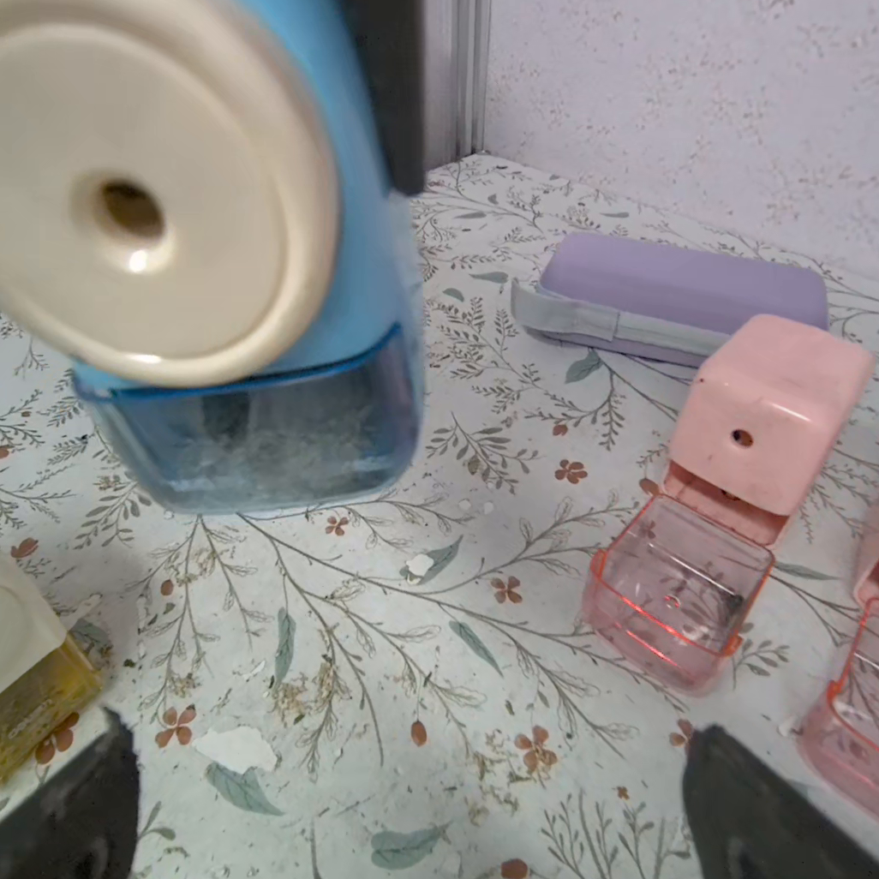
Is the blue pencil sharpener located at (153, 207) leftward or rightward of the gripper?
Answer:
left
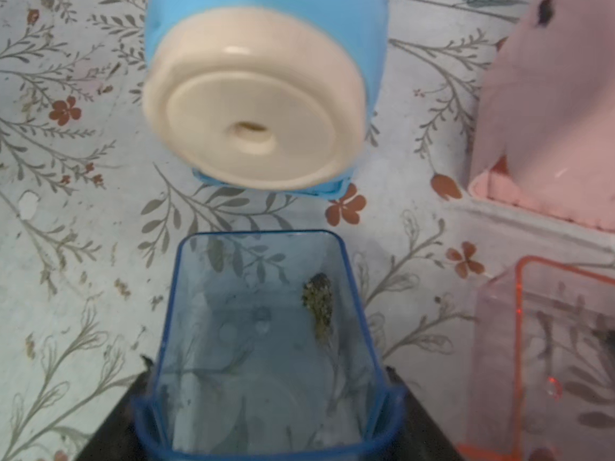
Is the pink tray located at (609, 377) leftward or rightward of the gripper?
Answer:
right
